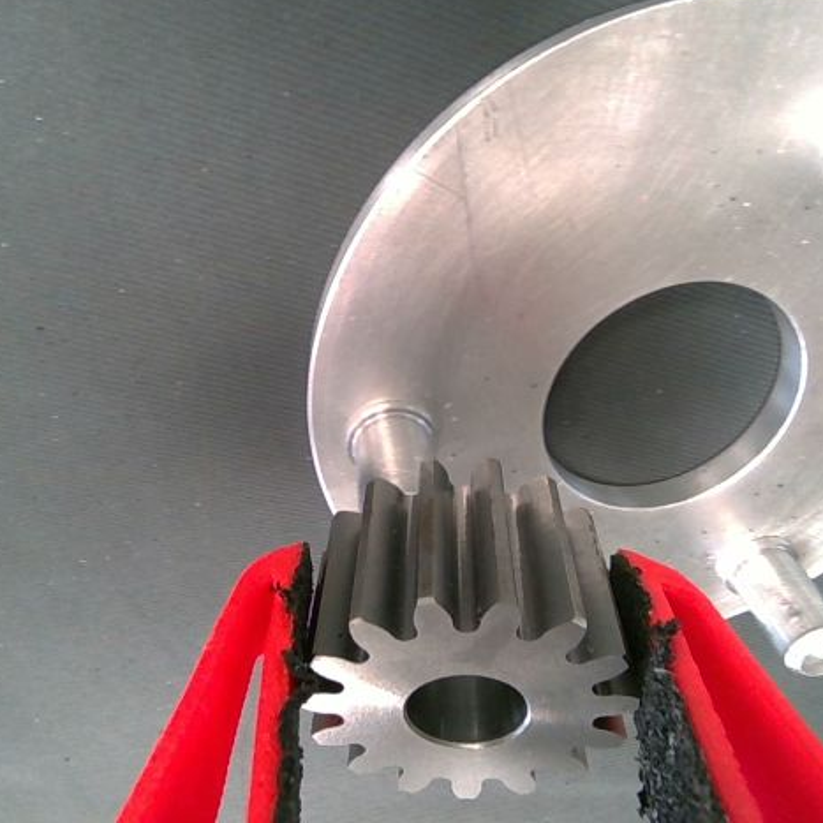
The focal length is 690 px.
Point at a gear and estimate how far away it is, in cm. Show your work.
Location: (471, 651)
Edge pixels: (313, 635), (618, 625)
Size in pixels = √((618 - 313)² + (635 - 625)²) = 305 px
True size ≈ 3.7 cm
Depth = focal length × true size / size in pixels = 690 × 3.7 / 305 = 8.4 cm
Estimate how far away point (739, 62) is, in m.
0.099
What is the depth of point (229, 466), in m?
0.134
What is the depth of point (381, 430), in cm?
12.1
